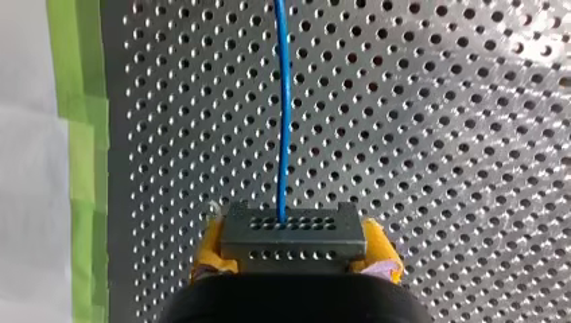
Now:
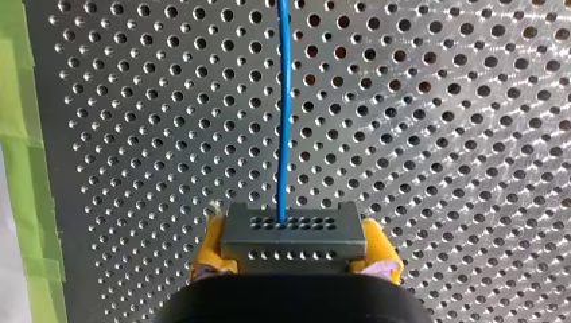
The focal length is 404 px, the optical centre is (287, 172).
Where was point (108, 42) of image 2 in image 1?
[173, 136]
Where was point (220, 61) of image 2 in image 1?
[262, 156]
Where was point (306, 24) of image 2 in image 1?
[334, 135]
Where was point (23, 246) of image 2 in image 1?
[75, 292]
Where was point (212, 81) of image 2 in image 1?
[254, 171]
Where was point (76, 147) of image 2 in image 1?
[134, 213]
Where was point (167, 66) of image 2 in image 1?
[219, 157]
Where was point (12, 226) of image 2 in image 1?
[68, 274]
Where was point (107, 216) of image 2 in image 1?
[152, 271]
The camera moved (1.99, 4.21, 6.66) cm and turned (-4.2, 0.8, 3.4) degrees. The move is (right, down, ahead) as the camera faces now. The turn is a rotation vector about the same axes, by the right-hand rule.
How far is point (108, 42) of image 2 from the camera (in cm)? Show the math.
In image 1: (173, 136)
Lens distortion: small
With the camera's turn undone = (173, 136) rotated by (4.2, -0.8, -3.4) degrees = (163, 113)
Disparity in y = 113 - 42 = 71 px
Pixels from centre = 113 - 172 = -59 px
Depth = (focal length × move down - pixels from centre × move ahead) / disparity = (404 × 4.21 - (-59) × 6.66) / 71 = (1700.84 - (-392.94)) / 71 = 2093.78 / 71 = 29.5 cm
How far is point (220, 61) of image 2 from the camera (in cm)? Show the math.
In image 1: (262, 156)
Lens distortion: small
With the camera's turn undone = (262, 156) rotated by (4.2, -0.8, -3.4) degrees = (254, 128)
Disparity in y = 128 - 61 = 67 px
Pixels from centre = 128 - 172 = -44 px
Depth = (focal length × move down - pixels from centre × move ahead) / disparity = (404 × 4.21 - (-44) × 6.66) / 67 = (1700.84 - (-293.04)) / 67 = 1993.88 / 67 = 29.8 cm
